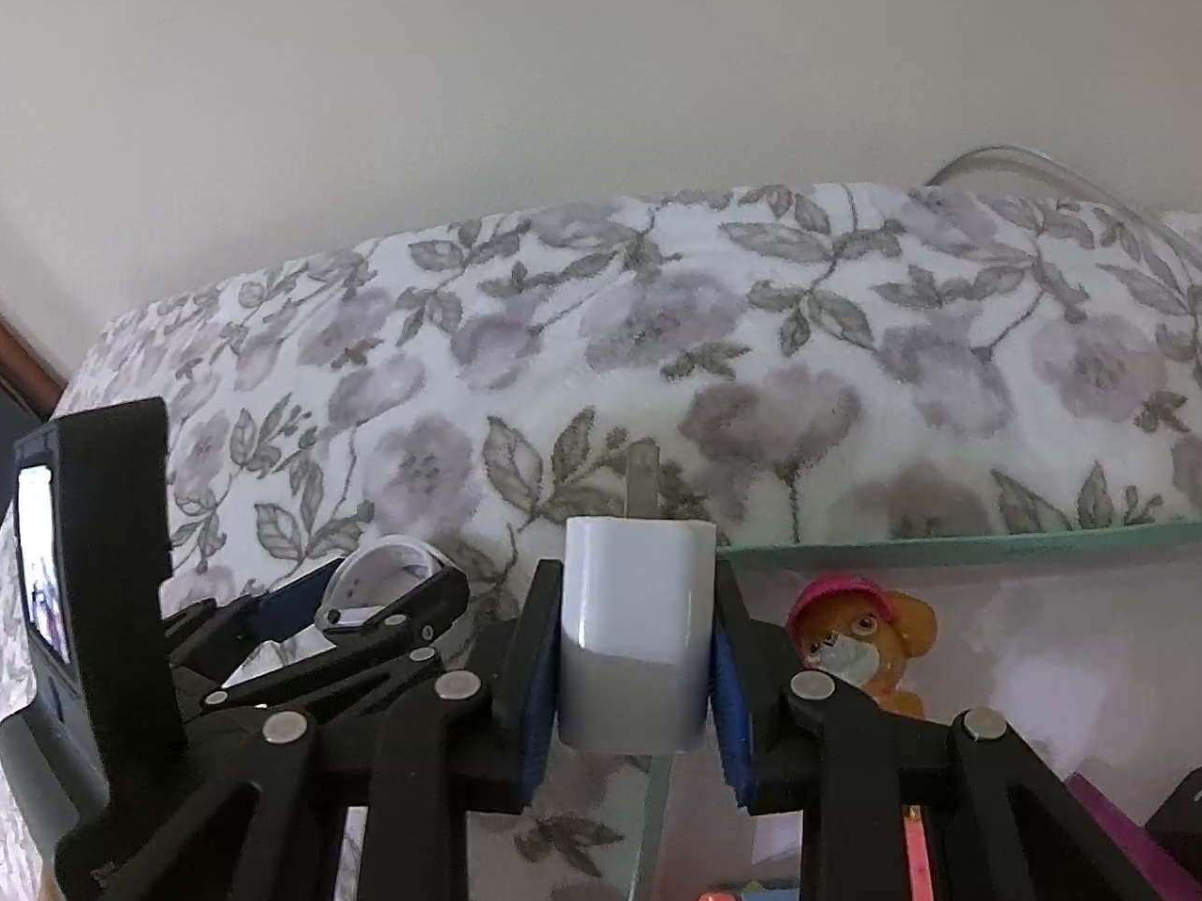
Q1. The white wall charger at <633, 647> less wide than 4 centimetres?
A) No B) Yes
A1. B)

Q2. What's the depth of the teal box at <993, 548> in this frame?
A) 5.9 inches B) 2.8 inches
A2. A)

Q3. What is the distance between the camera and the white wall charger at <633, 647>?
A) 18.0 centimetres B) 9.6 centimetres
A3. B)

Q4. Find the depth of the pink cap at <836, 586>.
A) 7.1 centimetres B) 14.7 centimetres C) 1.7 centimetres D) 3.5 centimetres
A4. B)

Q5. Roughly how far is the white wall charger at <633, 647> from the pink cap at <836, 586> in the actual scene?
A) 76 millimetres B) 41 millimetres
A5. A)

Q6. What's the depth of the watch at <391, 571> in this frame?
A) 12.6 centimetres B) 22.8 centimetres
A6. B)

